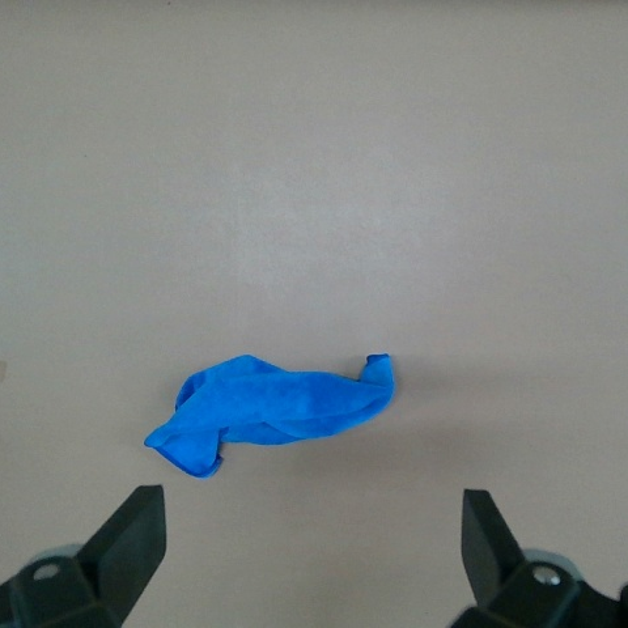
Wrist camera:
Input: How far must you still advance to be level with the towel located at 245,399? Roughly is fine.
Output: 38 cm or so.
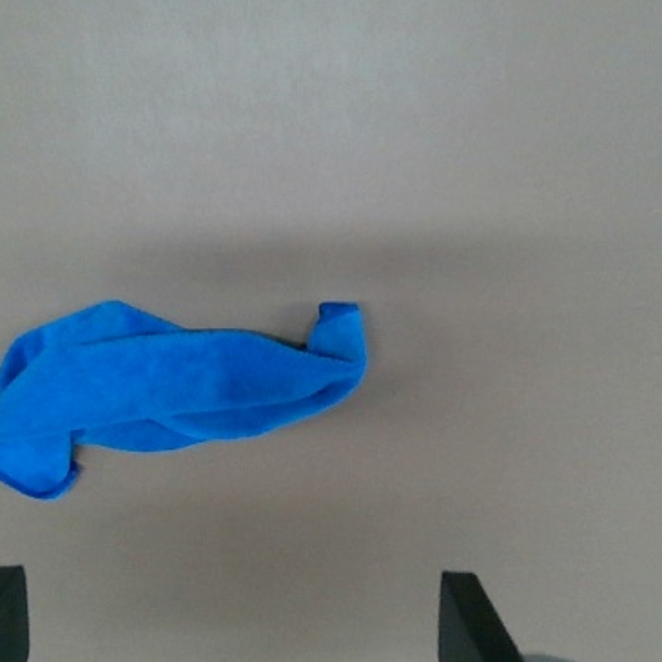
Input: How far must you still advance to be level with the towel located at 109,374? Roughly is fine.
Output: 29 cm or so.
